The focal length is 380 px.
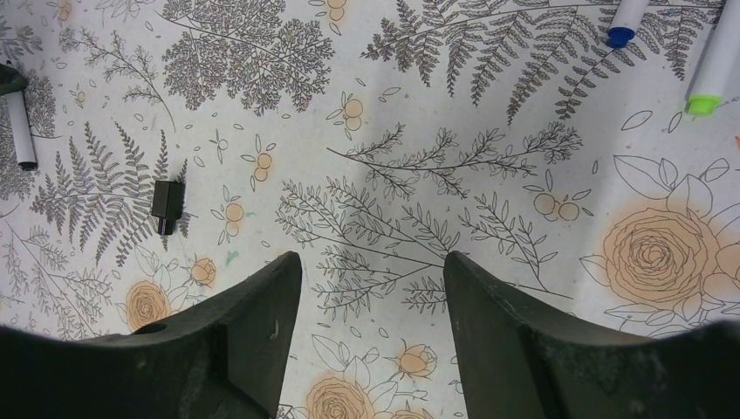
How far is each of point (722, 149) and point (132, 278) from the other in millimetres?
327

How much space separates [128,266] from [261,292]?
0.682ft

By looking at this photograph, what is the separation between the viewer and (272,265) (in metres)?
0.125

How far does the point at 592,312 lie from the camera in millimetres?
163

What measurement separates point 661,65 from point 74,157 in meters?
0.355

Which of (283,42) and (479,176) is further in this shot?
(283,42)

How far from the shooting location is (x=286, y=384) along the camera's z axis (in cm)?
21.5

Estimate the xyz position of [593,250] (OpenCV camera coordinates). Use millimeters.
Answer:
(96, 16, 163)

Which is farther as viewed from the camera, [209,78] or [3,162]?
[3,162]

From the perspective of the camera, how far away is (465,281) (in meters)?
0.113

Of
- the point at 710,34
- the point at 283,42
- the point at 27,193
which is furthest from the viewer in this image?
the point at 27,193

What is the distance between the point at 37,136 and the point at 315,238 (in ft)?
0.809

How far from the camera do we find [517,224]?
173 millimetres

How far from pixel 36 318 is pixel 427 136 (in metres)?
0.328

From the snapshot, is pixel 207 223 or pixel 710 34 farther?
pixel 207 223

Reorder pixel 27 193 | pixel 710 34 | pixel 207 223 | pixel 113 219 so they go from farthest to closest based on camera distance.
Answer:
pixel 27 193 > pixel 113 219 > pixel 207 223 > pixel 710 34

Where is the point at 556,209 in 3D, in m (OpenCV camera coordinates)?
(0.081, -0.002, 0.167)

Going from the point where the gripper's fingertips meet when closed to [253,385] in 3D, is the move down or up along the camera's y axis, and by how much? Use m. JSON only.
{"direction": "down", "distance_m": 0.024}

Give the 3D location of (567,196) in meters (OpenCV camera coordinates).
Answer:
(0.086, -0.007, 0.165)

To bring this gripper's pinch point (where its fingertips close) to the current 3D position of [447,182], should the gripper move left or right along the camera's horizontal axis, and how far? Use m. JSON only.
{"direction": "right", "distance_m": 0.036}

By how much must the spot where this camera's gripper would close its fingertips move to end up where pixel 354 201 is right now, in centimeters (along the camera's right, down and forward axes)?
(-0.9, -2.5, 4.9)

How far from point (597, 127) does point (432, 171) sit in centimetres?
7.3

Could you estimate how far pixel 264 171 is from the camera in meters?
0.217

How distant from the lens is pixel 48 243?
0.282m

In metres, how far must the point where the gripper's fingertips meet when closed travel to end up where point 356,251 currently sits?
0.051

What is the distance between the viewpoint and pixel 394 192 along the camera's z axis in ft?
0.629

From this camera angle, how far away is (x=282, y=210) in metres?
0.214
